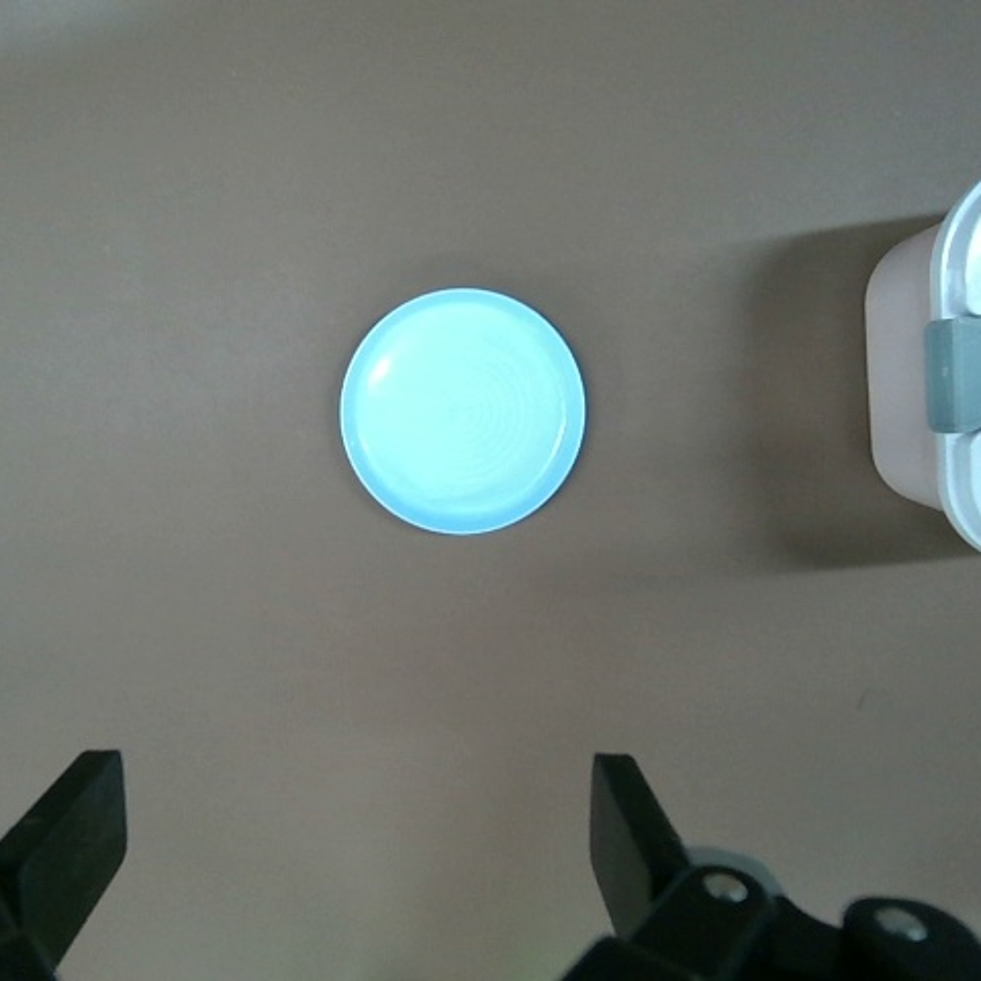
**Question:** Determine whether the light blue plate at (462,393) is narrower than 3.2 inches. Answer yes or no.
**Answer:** no

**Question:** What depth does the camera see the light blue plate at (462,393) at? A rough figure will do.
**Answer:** 24 inches

